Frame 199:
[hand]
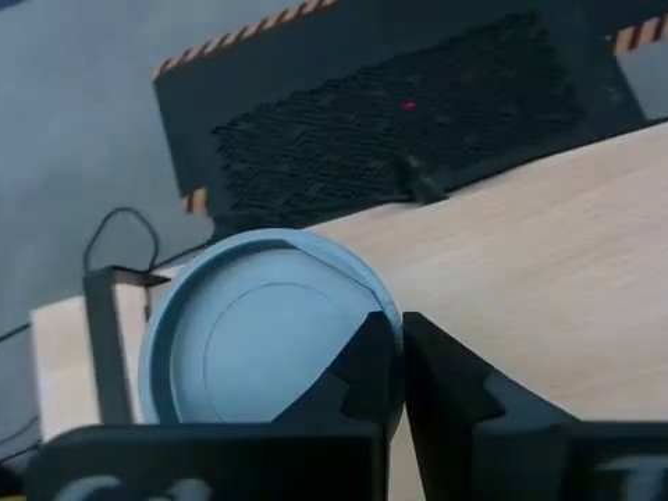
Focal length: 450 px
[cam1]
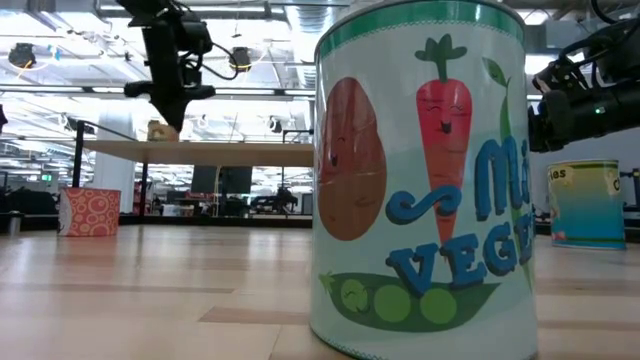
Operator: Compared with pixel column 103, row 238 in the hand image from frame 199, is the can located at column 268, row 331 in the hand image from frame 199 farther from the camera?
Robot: No
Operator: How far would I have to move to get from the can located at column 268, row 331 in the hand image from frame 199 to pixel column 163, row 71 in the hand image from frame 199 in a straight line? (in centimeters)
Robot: Approximately 139.7 cm.
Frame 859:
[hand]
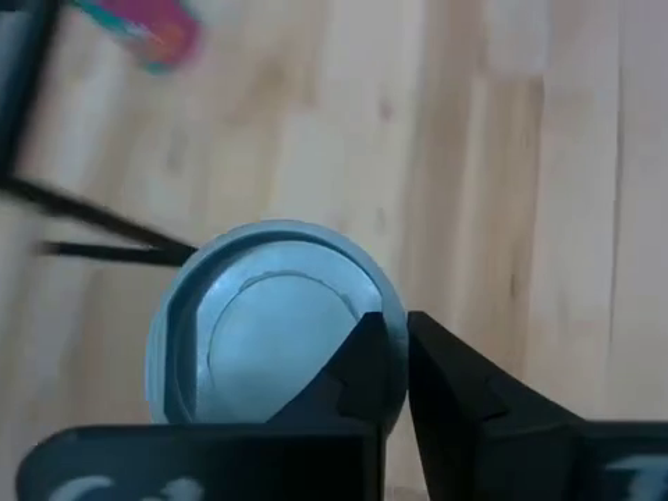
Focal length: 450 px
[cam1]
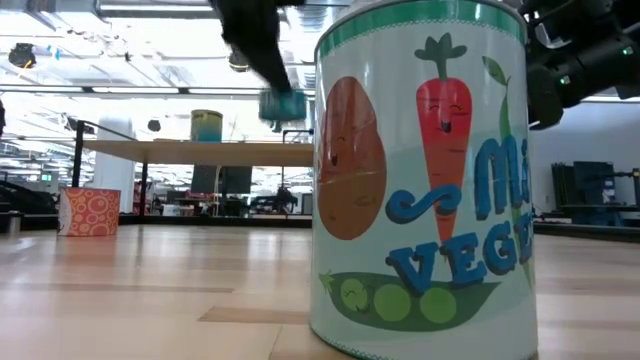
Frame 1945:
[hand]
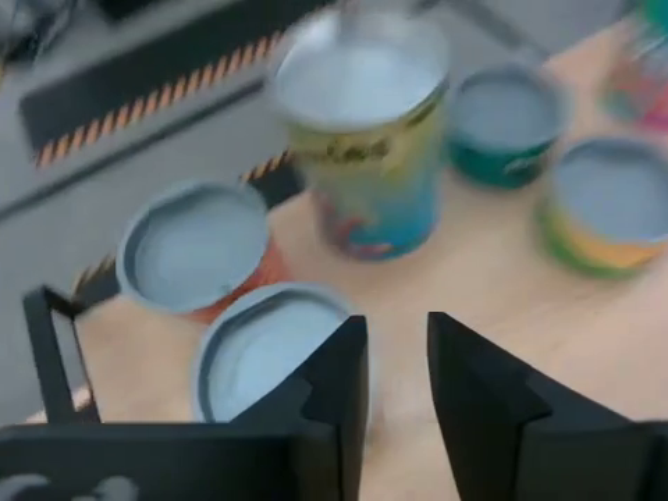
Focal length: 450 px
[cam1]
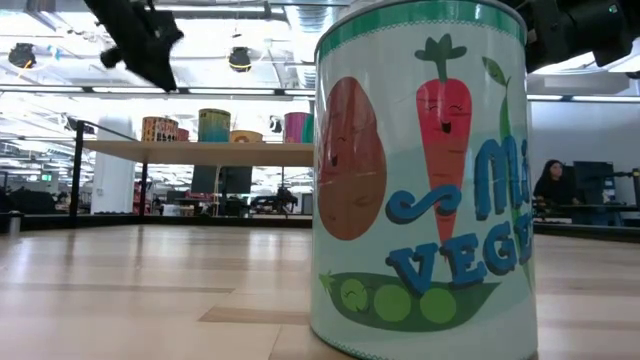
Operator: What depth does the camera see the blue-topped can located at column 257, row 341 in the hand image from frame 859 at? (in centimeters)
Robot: Maybe 11.5 cm.
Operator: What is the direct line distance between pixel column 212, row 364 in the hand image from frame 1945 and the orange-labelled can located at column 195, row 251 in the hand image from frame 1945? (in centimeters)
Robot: Looks like 5.1 cm.
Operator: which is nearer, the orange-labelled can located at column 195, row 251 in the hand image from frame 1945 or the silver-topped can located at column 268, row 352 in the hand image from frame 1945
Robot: The silver-topped can is closer to the camera.
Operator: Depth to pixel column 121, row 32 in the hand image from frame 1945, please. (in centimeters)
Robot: Estimated at 207.8 cm.
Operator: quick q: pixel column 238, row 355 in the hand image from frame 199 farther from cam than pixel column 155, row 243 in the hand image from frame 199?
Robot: No
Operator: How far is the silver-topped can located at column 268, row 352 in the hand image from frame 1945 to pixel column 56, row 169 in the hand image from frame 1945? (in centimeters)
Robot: About 184.7 cm, straight-line.
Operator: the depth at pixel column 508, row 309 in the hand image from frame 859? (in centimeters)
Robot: 25.8 cm from the camera.
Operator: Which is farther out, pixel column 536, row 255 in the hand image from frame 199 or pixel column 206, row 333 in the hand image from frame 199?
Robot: Looks like pixel column 536, row 255 in the hand image from frame 199.
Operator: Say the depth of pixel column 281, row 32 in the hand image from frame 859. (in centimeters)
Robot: The camera is 34.2 cm from pixel column 281, row 32 in the hand image from frame 859.
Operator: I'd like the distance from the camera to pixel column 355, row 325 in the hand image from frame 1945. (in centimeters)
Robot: 9.8 cm from the camera.
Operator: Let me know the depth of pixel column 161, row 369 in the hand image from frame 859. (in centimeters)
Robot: It's about 11.2 cm away.
